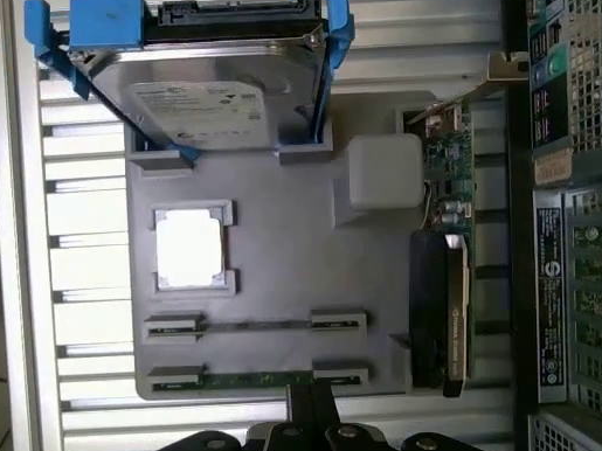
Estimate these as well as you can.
Of the two upright gridlines in a rule-of-thirds overlay, which one, right or left, is closer to the silver hard drive? Format: JSON Answer: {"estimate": "left"}
With only the camera's flash lighting them and equally reflective surfaces, which should I tell someone will look dimmer, the silver hard drive or the ram? Format: JSON Answer: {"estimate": "the ram"}
After a horizontal flip (left swapped with right), which half of the image would the square silver processor chip at (189, 250) be in, left or right? Format: JSON Answer: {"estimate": "right"}
Using only one horizontal arrow key, which one, right or left, walks a crosshair from the green card at (444, 266) onto the square silver processor chip at (189, 250)? Format: JSON Answer: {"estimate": "left"}
Would the silver hard drive lead if the square silver processor chip at (189, 250) and the silver hard drive got reeled in toward the camera together? Format: JSON Answer: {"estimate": "yes"}
From the camera's angle, does the green card at (444, 266) head right if it's pushed away from the ram? Format: JSON Answer: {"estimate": "yes"}
